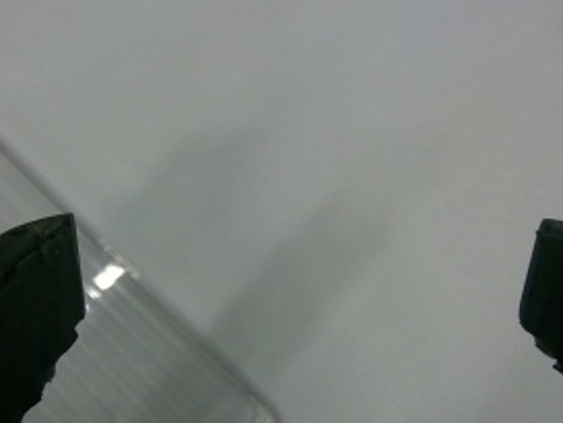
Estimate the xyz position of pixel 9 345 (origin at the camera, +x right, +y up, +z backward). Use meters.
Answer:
(-0.040, -0.020, -0.063)

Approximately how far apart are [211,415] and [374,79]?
0.211m

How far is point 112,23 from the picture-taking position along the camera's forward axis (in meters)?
0.277

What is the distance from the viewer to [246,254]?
235 millimetres

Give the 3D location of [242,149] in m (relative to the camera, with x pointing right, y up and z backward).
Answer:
(-0.023, 0.035, -0.255)

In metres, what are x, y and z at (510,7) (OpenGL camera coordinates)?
(0.152, 0.136, -0.306)

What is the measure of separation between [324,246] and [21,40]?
0.223m

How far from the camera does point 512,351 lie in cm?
22.9

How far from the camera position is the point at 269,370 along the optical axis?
216 millimetres

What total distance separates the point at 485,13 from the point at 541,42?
0.040 m

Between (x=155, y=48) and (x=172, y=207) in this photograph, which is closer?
(x=172, y=207)

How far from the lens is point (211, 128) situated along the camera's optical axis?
0.258 meters

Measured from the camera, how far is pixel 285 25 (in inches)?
11.31

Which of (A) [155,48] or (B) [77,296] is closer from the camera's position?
(B) [77,296]

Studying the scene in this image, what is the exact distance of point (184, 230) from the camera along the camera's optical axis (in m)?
0.236

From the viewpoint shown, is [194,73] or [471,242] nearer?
[471,242]

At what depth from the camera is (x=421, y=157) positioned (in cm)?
26.2

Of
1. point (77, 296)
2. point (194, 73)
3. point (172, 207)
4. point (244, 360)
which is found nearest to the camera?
point (77, 296)

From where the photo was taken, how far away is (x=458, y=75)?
0.284 meters

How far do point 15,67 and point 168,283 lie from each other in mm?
165

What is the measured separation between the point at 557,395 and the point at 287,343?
0.442ft

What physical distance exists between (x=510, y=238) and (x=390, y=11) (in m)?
0.162

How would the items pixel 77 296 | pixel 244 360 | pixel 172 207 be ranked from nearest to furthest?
pixel 77 296 → pixel 244 360 → pixel 172 207
